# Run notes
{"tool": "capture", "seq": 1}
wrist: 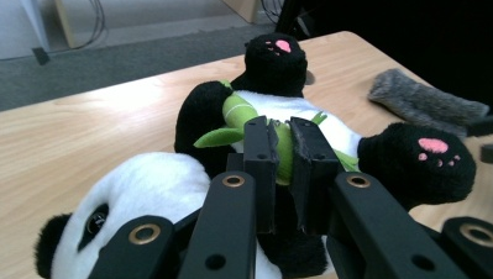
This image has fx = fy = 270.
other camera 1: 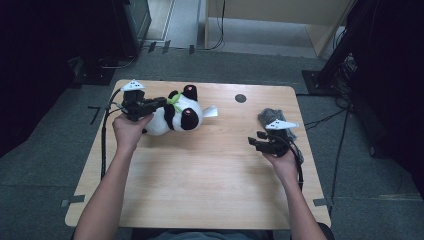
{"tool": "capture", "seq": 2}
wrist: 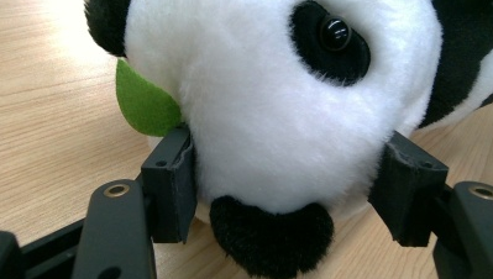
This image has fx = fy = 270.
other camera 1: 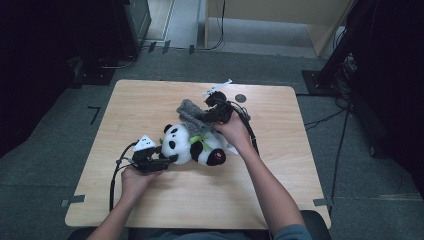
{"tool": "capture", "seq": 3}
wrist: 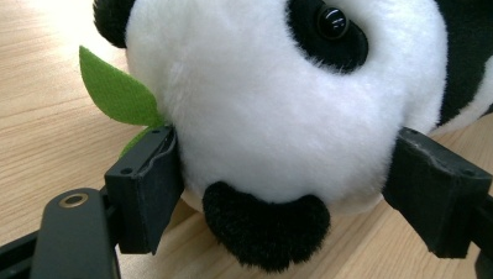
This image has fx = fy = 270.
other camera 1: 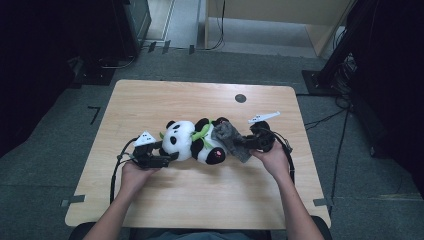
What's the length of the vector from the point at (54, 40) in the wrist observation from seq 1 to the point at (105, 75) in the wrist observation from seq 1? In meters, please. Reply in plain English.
0.34 m or so.
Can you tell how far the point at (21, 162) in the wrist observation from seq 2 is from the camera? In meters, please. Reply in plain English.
It's about 0.13 m away.
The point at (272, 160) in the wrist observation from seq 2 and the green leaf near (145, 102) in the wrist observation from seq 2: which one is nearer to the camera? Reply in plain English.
Pretty sure it's the point at (272, 160) in the wrist observation from seq 2.
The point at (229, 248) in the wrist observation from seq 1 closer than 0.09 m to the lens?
Yes
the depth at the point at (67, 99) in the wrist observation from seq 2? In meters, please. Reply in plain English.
About 0.15 m.
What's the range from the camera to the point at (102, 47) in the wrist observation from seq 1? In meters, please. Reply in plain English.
Roughly 1.42 m from the viewpoint.
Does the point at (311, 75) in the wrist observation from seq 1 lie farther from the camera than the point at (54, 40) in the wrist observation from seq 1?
No
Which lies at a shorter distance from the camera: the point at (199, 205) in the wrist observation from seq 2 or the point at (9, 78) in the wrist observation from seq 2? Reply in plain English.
Going with the point at (199, 205) in the wrist observation from seq 2.
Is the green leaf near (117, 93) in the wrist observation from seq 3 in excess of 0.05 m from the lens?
Yes
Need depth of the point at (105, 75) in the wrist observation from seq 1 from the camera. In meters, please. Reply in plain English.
Somewhere near 1.29 m.
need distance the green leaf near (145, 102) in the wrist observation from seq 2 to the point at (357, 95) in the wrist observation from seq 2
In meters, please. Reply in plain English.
Straight line: 0.08 m.
